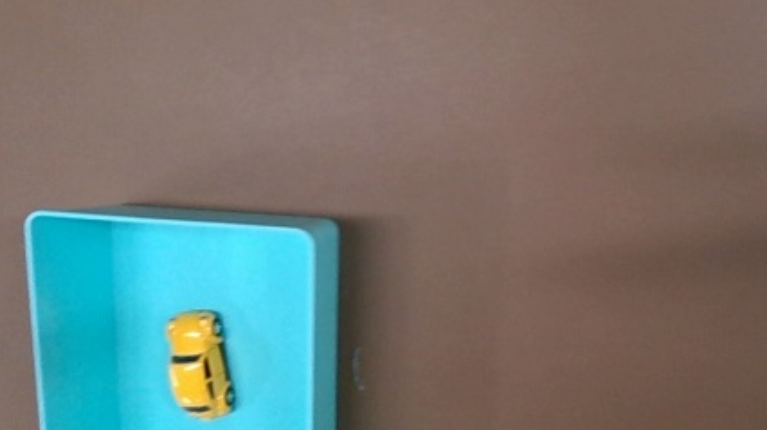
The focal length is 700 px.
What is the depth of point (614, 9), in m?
0.57
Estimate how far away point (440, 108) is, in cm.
60.5
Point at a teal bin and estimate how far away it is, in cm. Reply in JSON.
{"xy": [116, 270], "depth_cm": 66.6}
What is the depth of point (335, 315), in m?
0.63
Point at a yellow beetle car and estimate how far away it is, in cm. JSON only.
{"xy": [200, 384], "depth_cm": 63.8}
